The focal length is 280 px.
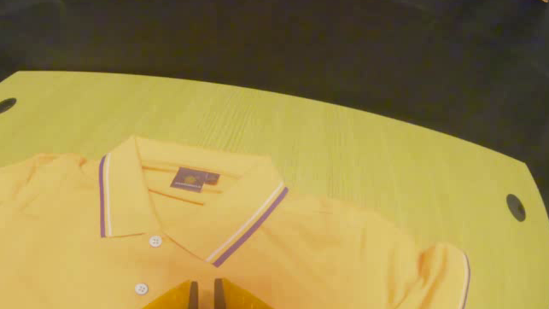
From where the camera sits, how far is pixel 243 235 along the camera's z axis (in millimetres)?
187

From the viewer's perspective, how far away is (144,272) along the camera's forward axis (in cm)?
14.9

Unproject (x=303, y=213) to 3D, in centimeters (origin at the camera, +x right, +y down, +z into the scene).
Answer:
(2.4, 5.3, 21.3)

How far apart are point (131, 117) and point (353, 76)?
0.30 m

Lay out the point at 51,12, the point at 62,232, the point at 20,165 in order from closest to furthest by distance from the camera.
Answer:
1. the point at 62,232
2. the point at 20,165
3. the point at 51,12

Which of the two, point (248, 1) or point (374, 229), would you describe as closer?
point (374, 229)

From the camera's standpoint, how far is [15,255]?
12.4cm

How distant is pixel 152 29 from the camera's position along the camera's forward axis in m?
0.35

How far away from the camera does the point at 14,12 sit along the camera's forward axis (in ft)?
0.93

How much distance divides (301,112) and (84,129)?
0.27 metres

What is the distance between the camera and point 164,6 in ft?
1.06

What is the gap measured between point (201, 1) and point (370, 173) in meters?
0.33

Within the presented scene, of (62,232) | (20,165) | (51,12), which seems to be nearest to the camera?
(62,232)

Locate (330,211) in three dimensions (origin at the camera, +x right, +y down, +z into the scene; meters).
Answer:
(0.048, 0.051, 0.218)

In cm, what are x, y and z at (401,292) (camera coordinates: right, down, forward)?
(10.5, 11.3, 16.9)

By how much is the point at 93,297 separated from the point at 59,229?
0.241 feet

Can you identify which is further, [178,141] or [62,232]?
[178,141]

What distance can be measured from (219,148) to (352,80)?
9.14 inches

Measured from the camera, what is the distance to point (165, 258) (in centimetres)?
16.0

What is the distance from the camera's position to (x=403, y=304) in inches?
6.33

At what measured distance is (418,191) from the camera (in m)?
0.26

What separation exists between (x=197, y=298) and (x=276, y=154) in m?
0.18
